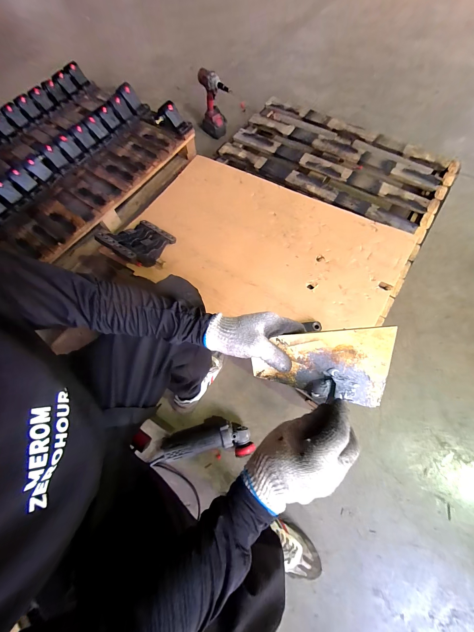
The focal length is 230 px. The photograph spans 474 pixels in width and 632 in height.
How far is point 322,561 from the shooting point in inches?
23.22

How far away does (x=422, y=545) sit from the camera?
600 mm

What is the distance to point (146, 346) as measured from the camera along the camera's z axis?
424mm

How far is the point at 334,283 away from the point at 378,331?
0.509 meters

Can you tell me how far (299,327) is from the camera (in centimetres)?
34.2

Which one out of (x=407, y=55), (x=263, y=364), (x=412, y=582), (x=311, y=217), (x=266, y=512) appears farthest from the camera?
(x=407, y=55)

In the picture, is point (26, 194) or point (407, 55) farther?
point (407, 55)

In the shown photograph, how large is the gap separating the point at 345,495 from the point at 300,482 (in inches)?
22.38

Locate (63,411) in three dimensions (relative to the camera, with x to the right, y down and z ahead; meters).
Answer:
(-0.198, 0.109, 0.267)

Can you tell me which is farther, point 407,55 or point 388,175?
point 407,55

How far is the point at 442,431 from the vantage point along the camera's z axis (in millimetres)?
697

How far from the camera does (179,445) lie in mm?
690

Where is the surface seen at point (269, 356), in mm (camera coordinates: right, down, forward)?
(46, 57, 326)

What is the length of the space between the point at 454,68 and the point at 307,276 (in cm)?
177.9

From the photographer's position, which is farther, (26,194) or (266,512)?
(26,194)

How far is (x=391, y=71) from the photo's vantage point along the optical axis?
1378 millimetres

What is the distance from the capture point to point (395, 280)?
755 millimetres

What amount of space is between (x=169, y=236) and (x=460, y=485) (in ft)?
3.821

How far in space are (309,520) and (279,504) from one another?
1.693ft

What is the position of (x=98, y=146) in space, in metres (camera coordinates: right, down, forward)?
(-0.658, -0.802, 1.105)

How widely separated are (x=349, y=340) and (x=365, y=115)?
1587 mm

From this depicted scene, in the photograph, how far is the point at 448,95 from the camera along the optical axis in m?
1.300

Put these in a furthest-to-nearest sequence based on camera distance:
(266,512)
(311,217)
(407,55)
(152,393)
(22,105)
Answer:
(407,55) > (22,105) > (311,217) > (152,393) > (266,512)
